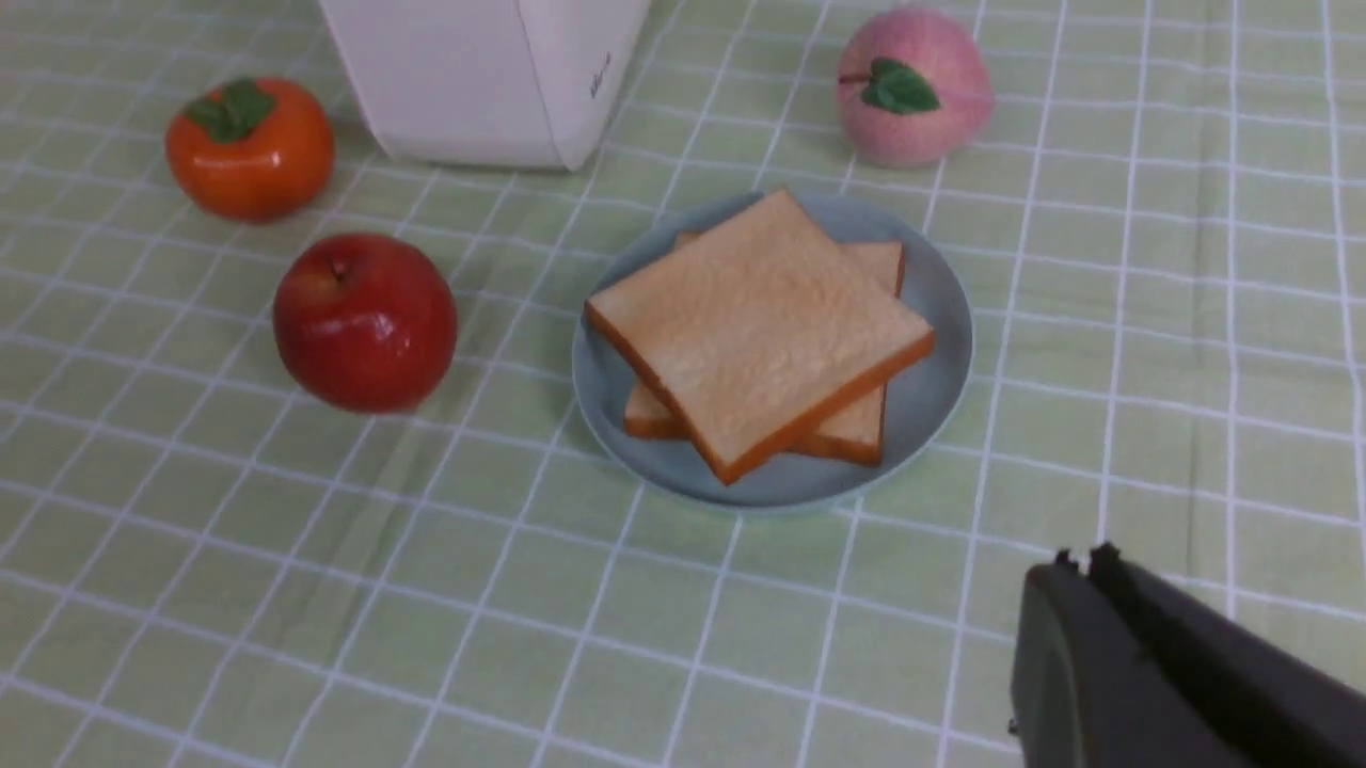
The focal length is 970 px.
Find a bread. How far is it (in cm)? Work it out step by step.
Position in the image: (756, 329)
Edges: (654, 395), (854, 262)
Apparent span = sqrt((854 - 654)^2 + (395 - 262)^2) = 240 px
True span ≈ 11.1 cm
Depth = focal length * true span / apparent span = 970 * 11.1 / 240 = 44.9 cm
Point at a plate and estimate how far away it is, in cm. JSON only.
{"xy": [794, 483], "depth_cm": 41.9}
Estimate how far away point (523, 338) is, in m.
0.49
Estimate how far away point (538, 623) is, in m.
0.40
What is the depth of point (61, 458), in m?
0.49
